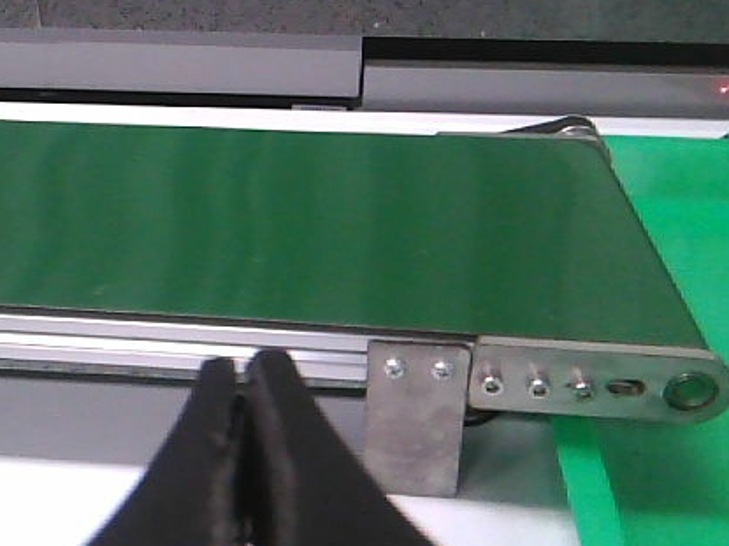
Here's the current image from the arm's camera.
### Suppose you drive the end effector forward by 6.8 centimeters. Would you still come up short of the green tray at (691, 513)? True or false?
True.

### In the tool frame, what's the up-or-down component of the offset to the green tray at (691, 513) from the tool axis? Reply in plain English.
That's 14.3 centimeters down, gripper frame.

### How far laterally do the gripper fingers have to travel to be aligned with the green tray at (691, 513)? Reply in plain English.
Approximately 15.4 centimeters right.

